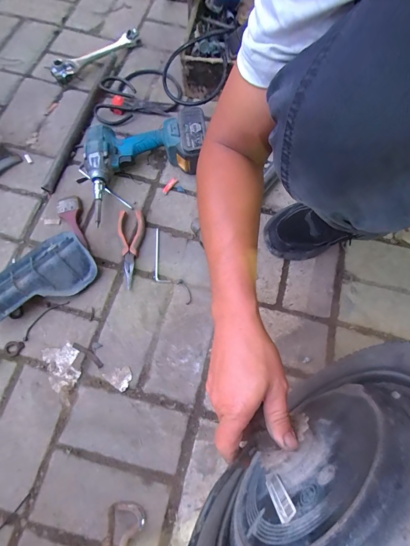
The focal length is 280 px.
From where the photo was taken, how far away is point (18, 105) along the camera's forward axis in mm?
624

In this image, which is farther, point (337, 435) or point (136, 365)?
point (136, 365)

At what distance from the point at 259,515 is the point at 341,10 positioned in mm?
397

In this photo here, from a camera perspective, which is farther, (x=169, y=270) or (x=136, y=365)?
(x=169, y=270)

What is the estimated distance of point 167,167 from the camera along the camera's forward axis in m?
0.605

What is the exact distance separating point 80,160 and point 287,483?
651 mm

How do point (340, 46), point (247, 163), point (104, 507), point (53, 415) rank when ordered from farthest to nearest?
1. point (53, 415)
2. point (104, 507)
3. point (247, 163)
4. point (340, 46)

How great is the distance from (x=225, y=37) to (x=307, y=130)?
584 millimetres

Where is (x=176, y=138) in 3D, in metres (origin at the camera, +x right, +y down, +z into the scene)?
(-0.056, -0.260, 0.544)

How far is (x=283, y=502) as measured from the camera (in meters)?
0.246

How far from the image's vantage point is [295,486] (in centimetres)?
24.9

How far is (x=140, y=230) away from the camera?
21.33 inches

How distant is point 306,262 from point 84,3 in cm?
85.8

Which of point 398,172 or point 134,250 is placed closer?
point 398,172

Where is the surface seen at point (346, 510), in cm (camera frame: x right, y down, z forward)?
(9.8, 16.4, 19.4)

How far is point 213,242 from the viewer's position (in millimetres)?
312

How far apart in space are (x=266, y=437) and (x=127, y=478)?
274 mm

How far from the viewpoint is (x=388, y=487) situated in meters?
0.190

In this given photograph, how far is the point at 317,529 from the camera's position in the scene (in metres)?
0.201

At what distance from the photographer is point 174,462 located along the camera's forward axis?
43.0cm

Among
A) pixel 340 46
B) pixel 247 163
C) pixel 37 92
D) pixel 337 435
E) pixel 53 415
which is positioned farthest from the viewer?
pixel 37 92

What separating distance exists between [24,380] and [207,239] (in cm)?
39.6

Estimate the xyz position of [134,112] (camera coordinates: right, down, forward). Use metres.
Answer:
(-0.159, -0.361, 0.635)
